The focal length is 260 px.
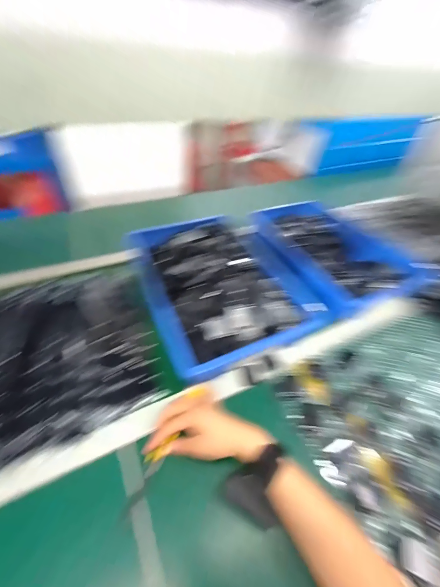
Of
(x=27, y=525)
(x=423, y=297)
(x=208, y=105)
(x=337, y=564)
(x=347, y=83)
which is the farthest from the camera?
(x=208, y=105)

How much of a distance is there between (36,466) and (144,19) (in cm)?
167.1

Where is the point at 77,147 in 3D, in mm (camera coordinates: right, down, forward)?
(-636, -652, 1139)

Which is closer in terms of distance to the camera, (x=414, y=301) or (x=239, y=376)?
(x=239, y=376)

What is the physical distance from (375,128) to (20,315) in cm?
166.8

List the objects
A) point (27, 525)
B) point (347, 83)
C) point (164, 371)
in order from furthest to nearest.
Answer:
1. point (347, 83)
2. point (164, 371)
3. point (27, 525)

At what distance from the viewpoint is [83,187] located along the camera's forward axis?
48.12 inches

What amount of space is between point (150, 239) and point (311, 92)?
135.3 centimetres

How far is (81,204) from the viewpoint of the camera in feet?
4.064

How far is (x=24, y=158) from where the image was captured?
48.09 inches

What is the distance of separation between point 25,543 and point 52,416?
0.142 metres

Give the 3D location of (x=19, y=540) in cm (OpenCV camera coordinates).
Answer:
(-25.0, 30.7, 31.8)

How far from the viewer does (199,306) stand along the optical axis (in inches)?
18.42

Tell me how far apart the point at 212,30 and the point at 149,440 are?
1.723m

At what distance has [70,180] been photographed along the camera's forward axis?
3.885 ft

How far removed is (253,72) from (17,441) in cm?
176.6

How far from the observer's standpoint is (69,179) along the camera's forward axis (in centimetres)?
118.0

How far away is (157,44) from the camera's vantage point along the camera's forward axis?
3.972 feet

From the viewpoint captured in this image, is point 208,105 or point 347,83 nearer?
point 347,83

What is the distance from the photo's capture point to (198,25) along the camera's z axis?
1.209 metres

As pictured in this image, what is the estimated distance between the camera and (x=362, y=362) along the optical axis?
0.496 m

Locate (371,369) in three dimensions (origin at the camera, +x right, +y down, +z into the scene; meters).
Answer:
(0.286, 0.144, 0.480)
